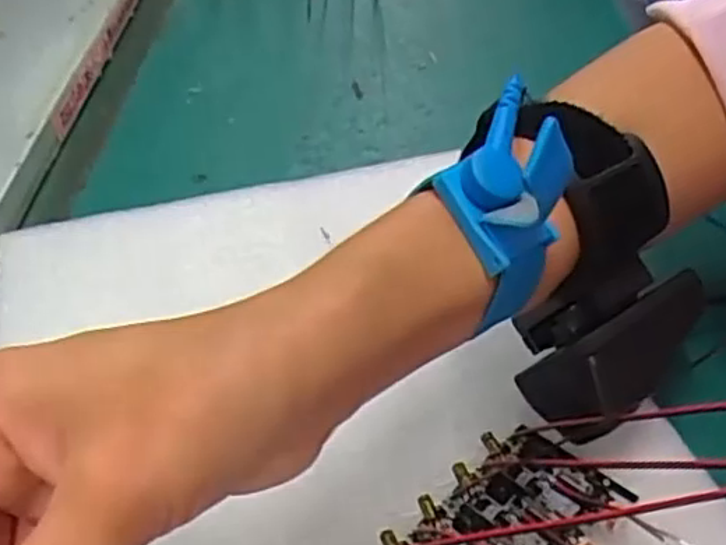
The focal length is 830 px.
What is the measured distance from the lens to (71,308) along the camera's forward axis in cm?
33.5

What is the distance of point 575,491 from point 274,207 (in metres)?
0.184

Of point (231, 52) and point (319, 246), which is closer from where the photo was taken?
point (319, 246)

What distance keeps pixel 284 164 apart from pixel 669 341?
0.715 feet

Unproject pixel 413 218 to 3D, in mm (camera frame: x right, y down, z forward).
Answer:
(13, -14, 222)

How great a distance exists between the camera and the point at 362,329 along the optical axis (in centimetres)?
19.5

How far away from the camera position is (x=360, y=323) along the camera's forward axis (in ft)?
0.637

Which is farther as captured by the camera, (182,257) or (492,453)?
(182,257)

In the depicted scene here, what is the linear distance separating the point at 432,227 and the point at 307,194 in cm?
17.0

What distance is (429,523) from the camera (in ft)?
0.813

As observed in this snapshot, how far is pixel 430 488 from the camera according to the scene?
0.260 metres

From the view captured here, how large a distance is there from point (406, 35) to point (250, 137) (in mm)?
158

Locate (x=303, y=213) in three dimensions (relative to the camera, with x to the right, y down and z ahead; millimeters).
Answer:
(-26, -26, 369)

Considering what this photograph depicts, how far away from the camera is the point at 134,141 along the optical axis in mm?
454

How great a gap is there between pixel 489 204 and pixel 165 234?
7.33 inches

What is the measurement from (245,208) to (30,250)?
9.4cm

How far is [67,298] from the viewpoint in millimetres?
336

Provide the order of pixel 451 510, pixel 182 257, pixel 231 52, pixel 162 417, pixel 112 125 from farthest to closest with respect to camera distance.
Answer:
pixel 231 52, pixel 112 125, pixel 182 257, pixel 451 510, pixel 162 417

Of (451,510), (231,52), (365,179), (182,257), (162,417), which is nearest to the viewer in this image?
(162,417)

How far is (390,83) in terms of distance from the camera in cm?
48.4

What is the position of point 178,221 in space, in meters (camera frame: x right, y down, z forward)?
(-0.082, -0.023, 0.367)

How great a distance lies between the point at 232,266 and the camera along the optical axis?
345mm
